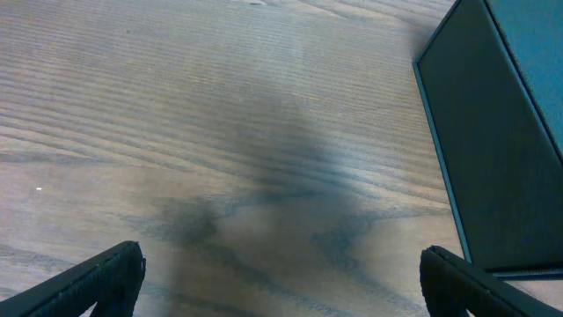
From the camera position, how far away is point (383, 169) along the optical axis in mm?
208

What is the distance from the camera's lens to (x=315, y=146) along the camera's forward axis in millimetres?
210

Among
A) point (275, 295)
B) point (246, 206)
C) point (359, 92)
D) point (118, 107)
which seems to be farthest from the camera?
point (359, 92)

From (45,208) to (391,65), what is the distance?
27.9 cm

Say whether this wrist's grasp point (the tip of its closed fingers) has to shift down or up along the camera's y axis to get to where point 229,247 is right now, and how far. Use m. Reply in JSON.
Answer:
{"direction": "down", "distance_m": 0.021}

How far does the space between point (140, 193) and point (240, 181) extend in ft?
0.21

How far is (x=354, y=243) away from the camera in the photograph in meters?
0.18

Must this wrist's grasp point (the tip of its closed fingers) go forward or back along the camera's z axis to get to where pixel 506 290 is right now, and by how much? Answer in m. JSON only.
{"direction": "back", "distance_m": 0.031}

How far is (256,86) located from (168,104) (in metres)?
0.07

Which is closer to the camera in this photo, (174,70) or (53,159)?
(53,159)

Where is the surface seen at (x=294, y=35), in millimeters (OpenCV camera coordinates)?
(10, -111, 257)

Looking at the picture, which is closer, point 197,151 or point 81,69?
point 197,151

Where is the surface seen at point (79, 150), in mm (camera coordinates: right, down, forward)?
(-139, -6, 193)

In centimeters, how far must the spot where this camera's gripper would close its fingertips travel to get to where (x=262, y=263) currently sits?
8.4

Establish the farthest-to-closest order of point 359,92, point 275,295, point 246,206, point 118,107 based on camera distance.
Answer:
1. point 359,92
2. point 118,107
3. point 246,206
4. point 275,295

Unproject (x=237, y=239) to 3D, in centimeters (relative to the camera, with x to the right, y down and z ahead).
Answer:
(-2.9, 5.0, 17.7)

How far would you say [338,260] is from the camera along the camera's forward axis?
0.18m

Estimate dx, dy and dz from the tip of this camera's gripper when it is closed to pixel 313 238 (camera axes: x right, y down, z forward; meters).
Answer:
(0.020, 0.016, 0.087)

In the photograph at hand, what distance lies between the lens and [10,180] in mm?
180

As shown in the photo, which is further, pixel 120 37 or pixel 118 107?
pixel 120 37

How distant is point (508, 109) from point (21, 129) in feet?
1.00

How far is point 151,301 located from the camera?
0.16m

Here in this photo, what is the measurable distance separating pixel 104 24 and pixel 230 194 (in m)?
0.19

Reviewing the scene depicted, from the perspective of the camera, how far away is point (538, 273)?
135mm

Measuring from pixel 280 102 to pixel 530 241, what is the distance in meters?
0.17

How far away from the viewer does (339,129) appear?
0.718 feet

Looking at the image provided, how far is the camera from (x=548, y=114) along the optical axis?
0.14 meters
